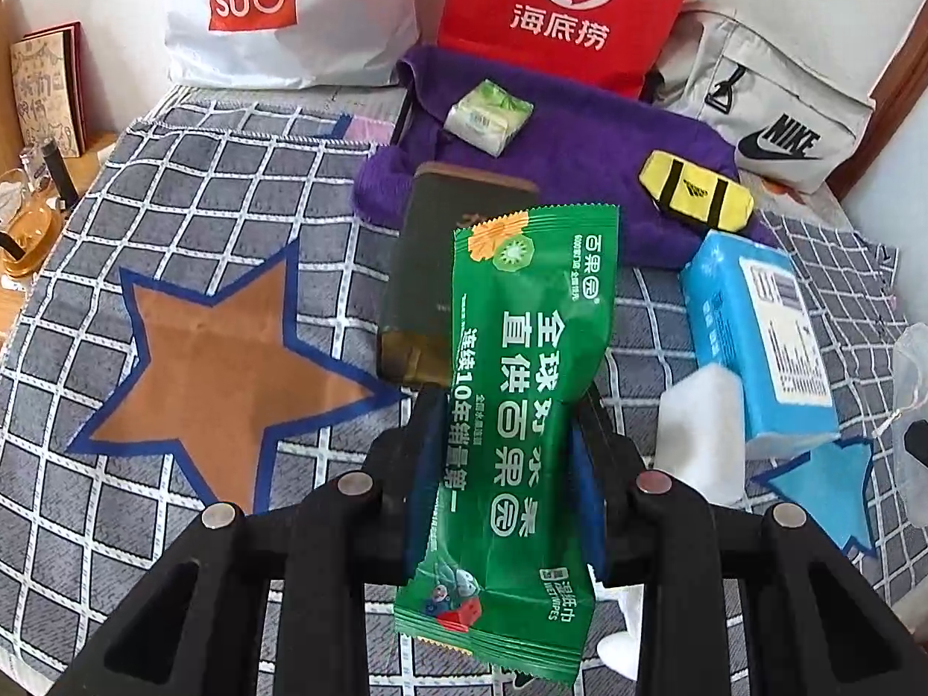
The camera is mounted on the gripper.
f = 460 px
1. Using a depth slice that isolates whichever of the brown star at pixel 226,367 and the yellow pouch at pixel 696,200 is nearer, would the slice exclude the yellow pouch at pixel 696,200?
yes
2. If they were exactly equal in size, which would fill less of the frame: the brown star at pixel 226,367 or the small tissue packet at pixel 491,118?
the small tissue packet
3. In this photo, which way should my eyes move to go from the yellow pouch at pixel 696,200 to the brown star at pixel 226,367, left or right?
left
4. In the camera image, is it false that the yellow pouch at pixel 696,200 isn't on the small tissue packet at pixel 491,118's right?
yes
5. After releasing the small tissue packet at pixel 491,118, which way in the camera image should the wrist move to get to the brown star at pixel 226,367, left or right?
left
